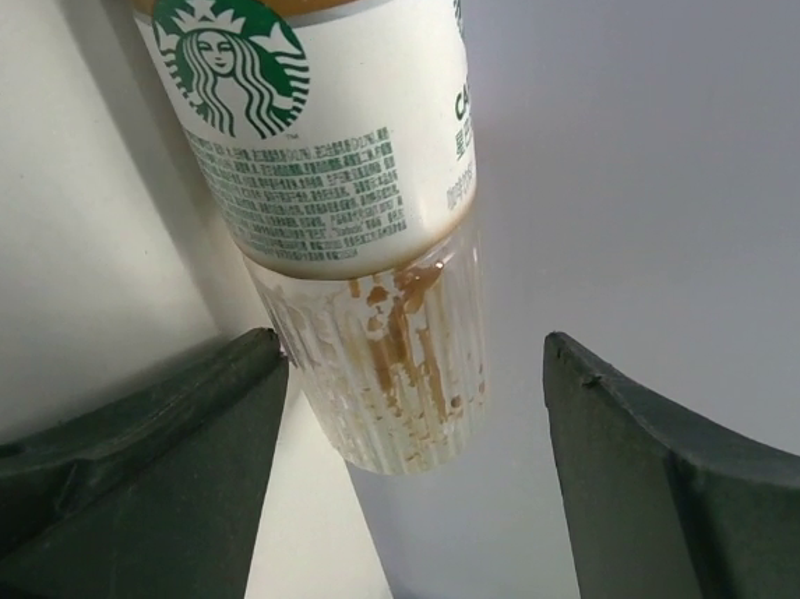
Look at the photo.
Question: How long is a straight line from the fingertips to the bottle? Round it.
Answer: roughly 0.09 m

